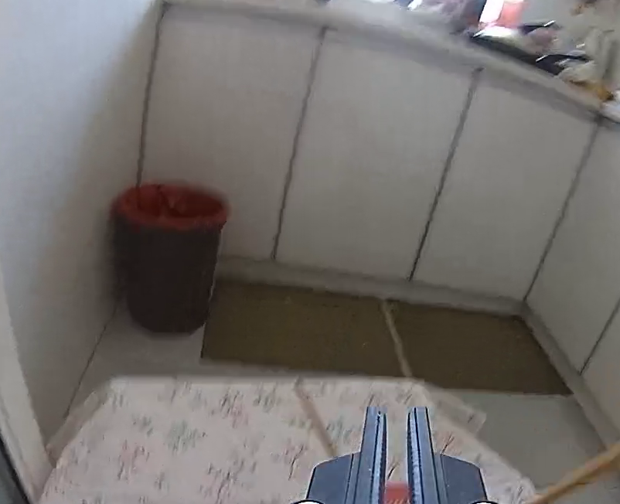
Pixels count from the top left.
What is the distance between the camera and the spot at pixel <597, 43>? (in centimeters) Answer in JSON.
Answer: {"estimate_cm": 141.2}
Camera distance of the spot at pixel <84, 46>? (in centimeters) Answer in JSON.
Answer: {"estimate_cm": 67.2}
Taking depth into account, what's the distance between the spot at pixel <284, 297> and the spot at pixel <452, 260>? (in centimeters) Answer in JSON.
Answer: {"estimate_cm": 50.2}
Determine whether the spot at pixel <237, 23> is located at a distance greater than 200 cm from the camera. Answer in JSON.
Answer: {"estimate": false}
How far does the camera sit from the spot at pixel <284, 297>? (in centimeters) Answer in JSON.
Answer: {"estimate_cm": 133.9}
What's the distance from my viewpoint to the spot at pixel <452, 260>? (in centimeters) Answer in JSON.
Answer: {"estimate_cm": 135.6}
